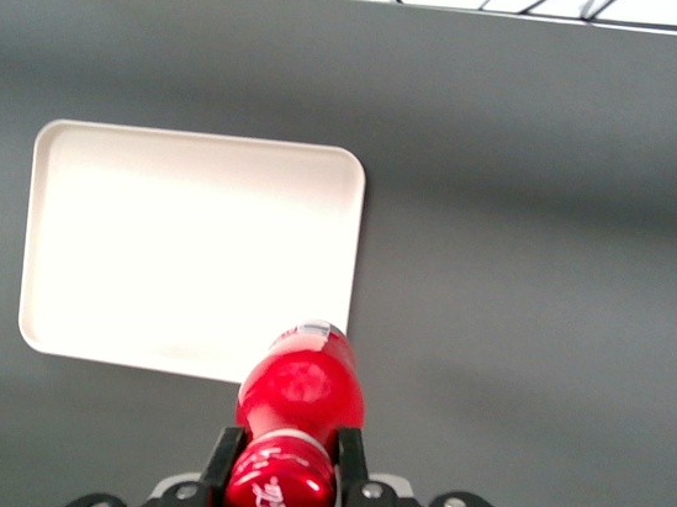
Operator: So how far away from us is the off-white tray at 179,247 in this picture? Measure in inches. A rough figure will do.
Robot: ~21 inches
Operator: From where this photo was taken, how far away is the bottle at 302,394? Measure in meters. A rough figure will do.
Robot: ~0.15 meters
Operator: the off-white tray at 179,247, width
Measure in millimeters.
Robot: ~263 millimeters
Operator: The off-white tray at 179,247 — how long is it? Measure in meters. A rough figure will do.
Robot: ~0.37 meters
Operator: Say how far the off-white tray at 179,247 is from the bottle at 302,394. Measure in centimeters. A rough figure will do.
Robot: ~40 centimeters
